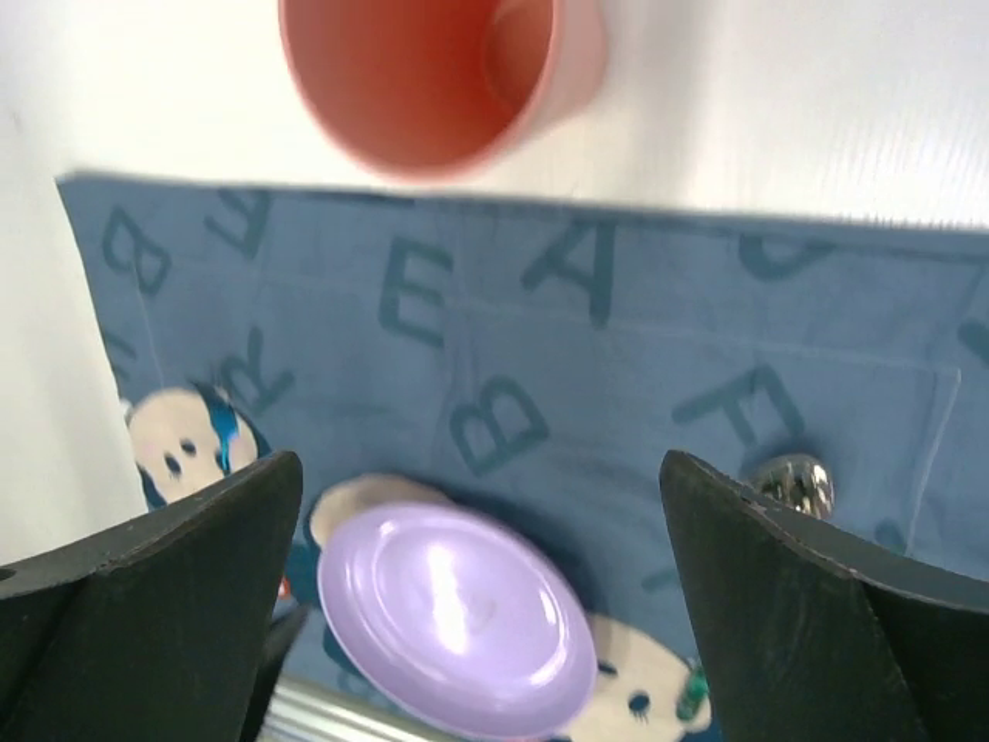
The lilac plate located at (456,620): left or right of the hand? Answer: left
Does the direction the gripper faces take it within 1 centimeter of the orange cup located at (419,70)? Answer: no
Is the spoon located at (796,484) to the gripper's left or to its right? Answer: right
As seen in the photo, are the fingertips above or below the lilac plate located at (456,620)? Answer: above
